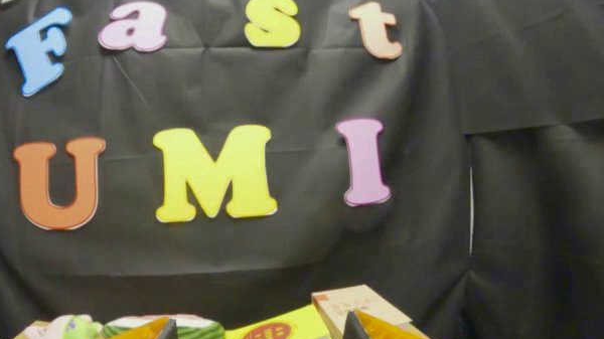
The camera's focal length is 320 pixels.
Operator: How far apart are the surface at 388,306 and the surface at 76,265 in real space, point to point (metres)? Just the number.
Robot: 0.906
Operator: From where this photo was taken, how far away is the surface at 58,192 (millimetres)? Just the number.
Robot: 768
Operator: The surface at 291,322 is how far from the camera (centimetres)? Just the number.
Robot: 73.1
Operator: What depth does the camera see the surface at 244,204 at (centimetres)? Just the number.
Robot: 91.8
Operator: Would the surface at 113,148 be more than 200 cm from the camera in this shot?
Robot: no
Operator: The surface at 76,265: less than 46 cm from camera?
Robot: no
